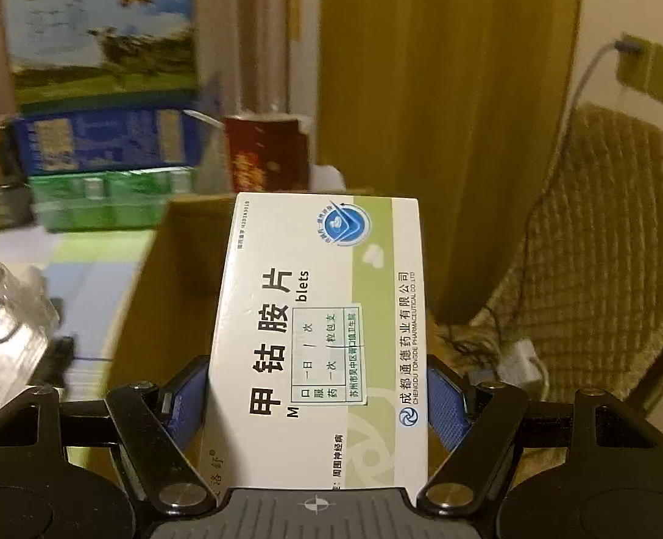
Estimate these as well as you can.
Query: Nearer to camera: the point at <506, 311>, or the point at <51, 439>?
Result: The point at <51, 439> is nearer.
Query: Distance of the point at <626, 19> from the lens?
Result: Its depth is about 56.8 cm.
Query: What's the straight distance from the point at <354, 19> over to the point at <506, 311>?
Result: It's about 63.9 cm.
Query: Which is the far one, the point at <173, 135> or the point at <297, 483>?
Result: The point at <173, 135> lies farther out.
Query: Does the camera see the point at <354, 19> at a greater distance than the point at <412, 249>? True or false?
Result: true
